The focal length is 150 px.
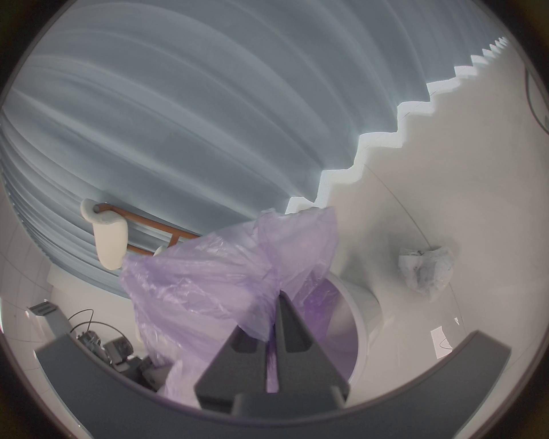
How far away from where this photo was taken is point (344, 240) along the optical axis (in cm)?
41.5

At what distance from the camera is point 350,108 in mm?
355

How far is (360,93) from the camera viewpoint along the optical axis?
1.009 ft

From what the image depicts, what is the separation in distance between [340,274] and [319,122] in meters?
0.424

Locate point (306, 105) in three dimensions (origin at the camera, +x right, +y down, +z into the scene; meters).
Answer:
(0.080, -0.279, 0.304)

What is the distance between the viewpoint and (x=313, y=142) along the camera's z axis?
1.414 feet

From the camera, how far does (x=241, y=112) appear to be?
327 mm

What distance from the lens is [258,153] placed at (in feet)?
1.236

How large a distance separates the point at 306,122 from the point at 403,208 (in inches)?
13.67

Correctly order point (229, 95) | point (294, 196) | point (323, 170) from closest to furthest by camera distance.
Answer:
point (229, 95) → point (323, 170) → point (294, 196)

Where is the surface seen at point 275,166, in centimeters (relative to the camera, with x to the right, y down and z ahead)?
(0.6, -15.3, 41.5)

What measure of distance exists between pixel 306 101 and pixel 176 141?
0.379 m

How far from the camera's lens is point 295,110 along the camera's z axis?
0.330m

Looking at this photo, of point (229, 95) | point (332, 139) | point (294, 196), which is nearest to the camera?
point (229, 95)

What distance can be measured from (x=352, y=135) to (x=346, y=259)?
0.371 metres

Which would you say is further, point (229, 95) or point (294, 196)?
point (294, 196)

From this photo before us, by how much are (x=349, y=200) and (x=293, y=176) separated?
0.644 ft

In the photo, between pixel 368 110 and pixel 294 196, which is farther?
pixel 294 196

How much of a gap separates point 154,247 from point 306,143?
0.887 m

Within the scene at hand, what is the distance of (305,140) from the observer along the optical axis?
43.2cm

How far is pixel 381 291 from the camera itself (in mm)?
287

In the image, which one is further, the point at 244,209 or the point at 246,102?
the point at 244,209

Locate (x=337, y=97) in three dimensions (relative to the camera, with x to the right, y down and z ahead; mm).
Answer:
(176, -336, 319)
